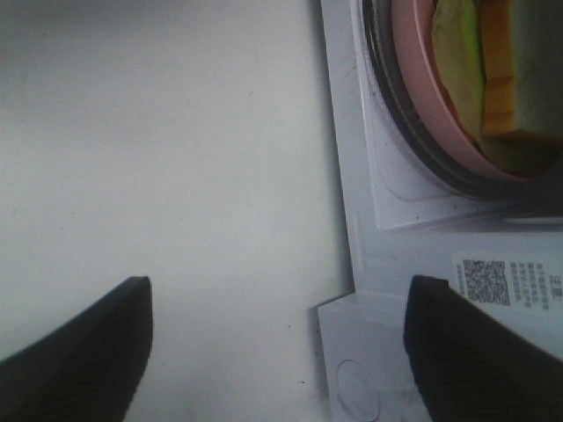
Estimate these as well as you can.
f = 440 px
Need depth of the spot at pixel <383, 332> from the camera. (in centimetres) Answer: Approximately 24.2 cm.
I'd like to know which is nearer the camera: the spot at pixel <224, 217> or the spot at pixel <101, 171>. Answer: The spot at pixel <101, 171> is nearer the lens.
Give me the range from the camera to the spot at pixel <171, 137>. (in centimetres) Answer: It's 26.2 cm away.
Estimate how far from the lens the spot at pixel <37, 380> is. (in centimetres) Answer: 7.0 cm.
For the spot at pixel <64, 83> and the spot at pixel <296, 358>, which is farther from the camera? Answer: The spot at pixel <296, 358>.
